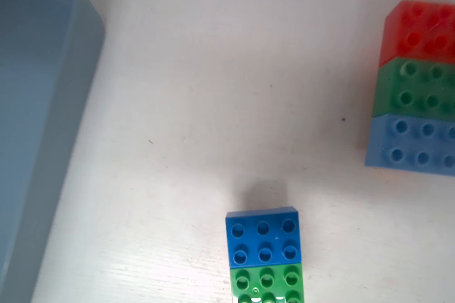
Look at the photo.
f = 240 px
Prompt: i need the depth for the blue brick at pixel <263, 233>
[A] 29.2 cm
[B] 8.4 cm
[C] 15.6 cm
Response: [C] 15.6 cm

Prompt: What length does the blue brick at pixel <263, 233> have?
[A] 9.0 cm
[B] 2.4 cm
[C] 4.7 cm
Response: [C] 4.7 cm

